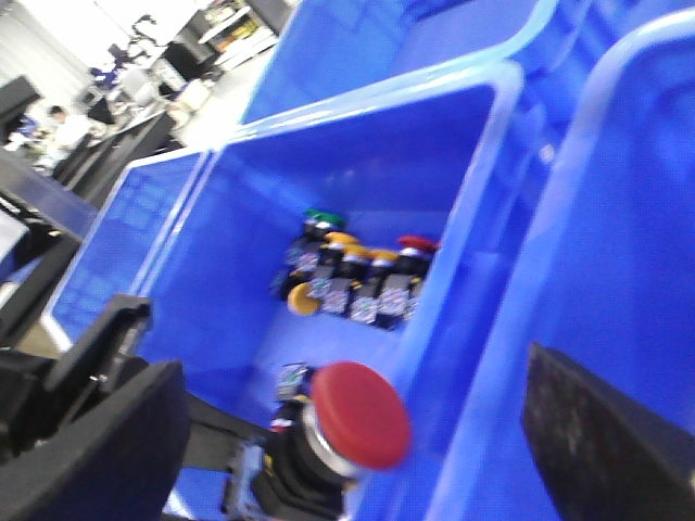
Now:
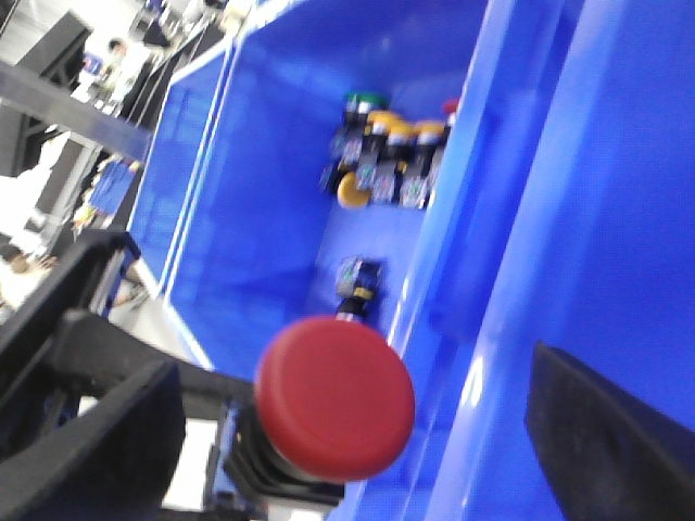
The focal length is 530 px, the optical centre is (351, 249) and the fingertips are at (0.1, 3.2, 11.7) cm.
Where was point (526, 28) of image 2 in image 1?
[490, 204]
